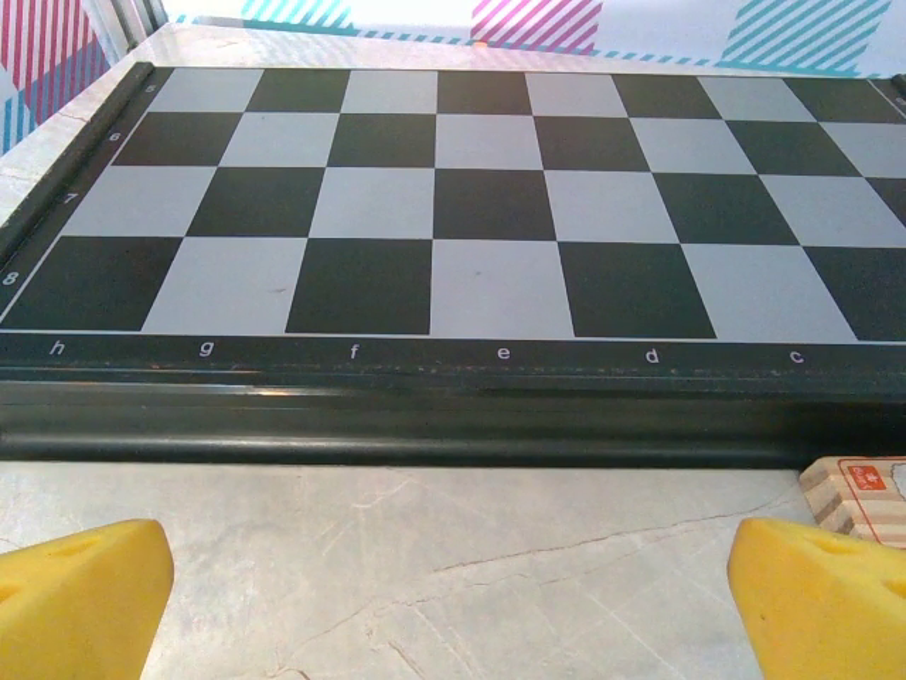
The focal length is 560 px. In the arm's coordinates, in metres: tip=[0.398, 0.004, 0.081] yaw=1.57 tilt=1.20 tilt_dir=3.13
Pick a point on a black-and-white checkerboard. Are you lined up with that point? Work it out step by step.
Black-and-white checkerboard: pixel (453, 213)
Where the gripper would land, going straight down: (439, 651)
Gap right in the picture ~ 0.003 m
Gap up in the picture ~ 0.121 m
Picture right, in the arm's axes = (cos(yaw), sin(yaw)) = (cos(1.57), sin(1.57)) = (0.001, 1.000)
Picture up, in the arm's axes = (-sin(yaw), cos(yaw)) = (-1.000, 0.001)
Move = gap right * picture right + gap up * picture up = 0.003 * (0.001, 1.000) + 0.121 * (-1.000, 0.001) = (-0.121, 0.003) m
New position = tip + move = (0.398, 0.004) + (-0.121, 0.003) = (0.277, 0.007) m
Length of the move = sqrt((-0.121)**2 + 0.003**2) = 0.121 m
Lined up (within 0.02 m)? 0.121 >= 0.02, so no
